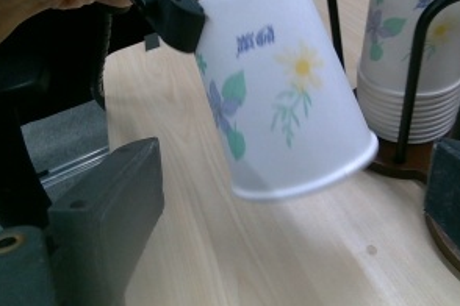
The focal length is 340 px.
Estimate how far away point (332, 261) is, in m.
0.206
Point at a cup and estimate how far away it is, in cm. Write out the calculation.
Pixel: (298, 138)
Edges: (213, 112), (337, 60)
Size in the image = √((337 - 213)² + (112 - 60)²) = 134 px
Real size ≈ 5.5 cm
Distance from the camera = focal length · real size / size in the image = 340 · 5.5 / 134 = 14.0 cm
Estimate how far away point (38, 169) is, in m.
1.334
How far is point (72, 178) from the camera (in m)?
1.259
